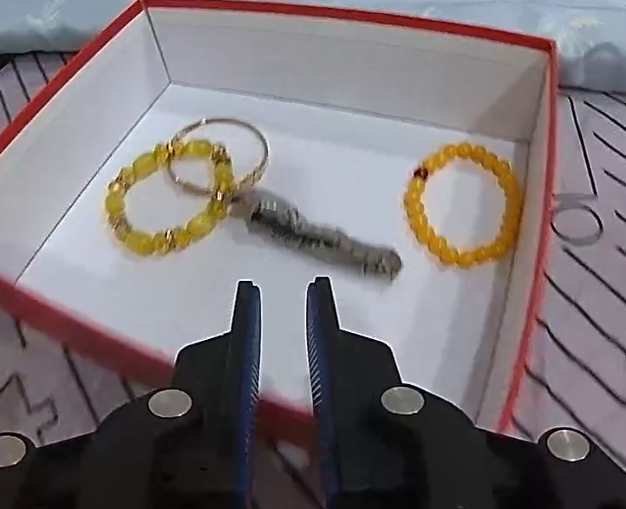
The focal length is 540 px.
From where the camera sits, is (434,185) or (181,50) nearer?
(434,185)

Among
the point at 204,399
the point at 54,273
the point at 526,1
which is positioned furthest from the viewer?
the point at 526,1

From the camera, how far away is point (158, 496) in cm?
6.8

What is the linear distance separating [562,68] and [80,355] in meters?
0.286

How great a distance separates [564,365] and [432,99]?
14.6 cm

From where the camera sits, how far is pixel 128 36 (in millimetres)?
273

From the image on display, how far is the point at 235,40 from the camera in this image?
27.4 cm

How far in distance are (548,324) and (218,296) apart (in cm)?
14.0

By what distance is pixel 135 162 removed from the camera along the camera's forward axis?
0.275 m

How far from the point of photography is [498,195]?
244 mm

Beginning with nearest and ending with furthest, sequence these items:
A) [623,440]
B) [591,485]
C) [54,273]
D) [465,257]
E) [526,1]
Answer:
[591,485]
[623,440]
[465,257]
[54,273]
[526,1]

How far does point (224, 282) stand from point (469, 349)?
0.108 m

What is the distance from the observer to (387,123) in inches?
11.01

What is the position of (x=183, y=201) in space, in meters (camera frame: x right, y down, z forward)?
(-0.065, -0.026, 0.263)

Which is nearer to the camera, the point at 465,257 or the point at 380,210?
the point at 465,257

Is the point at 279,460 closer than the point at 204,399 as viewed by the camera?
No

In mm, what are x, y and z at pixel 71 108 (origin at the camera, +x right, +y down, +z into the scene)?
(-125, -72, 250)

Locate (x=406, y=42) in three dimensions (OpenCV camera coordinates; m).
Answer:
(0.046, -0.099, 0.239)

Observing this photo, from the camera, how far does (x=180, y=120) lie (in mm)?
300

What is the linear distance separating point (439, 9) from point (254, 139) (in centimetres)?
13.1

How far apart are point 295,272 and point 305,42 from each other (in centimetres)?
11.9

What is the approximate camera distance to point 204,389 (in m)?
0.088

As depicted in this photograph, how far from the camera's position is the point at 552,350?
199mm
